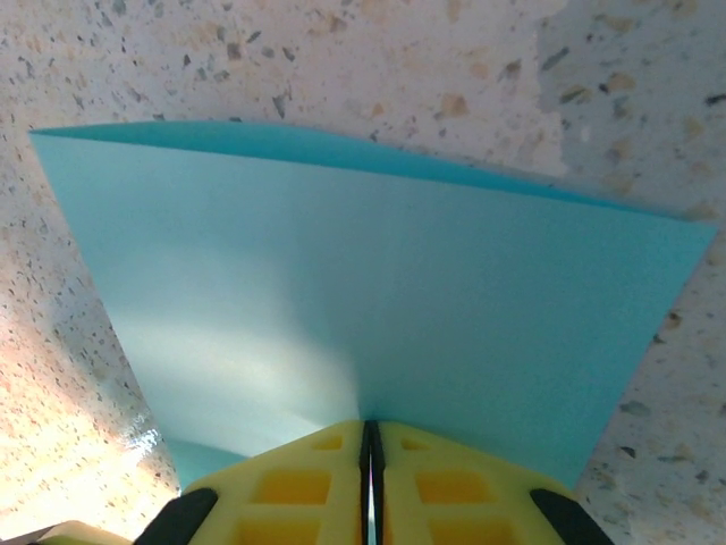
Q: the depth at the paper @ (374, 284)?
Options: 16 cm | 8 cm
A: 8 cm
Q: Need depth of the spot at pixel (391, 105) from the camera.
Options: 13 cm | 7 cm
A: 7 cm
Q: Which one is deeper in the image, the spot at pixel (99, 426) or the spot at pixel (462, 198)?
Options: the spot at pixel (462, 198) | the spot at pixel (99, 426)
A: the spot at pixel (99, 426)
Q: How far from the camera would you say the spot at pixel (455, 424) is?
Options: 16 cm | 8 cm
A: 8 cm
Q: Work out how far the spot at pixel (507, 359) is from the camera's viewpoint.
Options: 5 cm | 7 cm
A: 7 cm
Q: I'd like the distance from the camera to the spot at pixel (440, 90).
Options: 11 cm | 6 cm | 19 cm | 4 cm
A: 6 cm
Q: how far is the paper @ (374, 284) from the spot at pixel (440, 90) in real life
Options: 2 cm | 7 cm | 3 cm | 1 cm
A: 3 cm
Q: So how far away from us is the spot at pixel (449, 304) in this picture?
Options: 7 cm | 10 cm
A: 7 cm
